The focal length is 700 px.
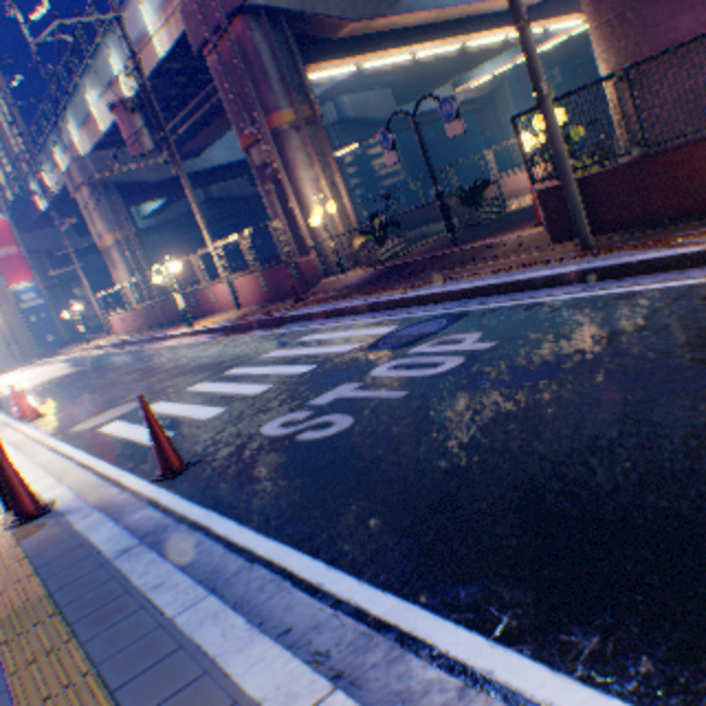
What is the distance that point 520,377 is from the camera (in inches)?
240

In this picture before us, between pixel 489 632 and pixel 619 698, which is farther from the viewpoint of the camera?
pixel 489 632

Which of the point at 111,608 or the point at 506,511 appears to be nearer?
the point at 506,511

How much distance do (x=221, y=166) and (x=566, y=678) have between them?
42.6 m

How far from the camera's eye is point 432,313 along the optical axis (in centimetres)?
1107

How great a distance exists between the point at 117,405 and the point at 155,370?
3.76 meters

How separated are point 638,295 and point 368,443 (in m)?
3.53

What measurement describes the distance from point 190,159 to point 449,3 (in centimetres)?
2255

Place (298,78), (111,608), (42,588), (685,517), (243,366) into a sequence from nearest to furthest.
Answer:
(685,517) → (111,608) → (42,588) → (243,366) → (298,78)

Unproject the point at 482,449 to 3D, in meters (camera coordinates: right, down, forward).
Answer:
(0.93, 0.68, 4.80)

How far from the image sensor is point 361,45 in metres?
23.1

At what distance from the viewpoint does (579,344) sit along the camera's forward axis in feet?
20.9

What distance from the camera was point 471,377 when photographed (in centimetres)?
667

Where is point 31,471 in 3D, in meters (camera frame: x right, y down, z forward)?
(-3.82, 1.46, 9.18)

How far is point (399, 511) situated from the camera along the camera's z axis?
4371mm

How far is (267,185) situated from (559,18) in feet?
48.7

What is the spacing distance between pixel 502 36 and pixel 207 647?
28.5 metres

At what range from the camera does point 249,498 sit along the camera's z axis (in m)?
5.73

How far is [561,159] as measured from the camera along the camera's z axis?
987 centimetres

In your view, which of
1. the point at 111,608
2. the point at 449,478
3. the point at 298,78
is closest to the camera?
the point at 111,608

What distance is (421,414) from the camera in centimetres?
613

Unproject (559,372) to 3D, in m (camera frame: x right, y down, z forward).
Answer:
(1.78, 0.17, 5.78)
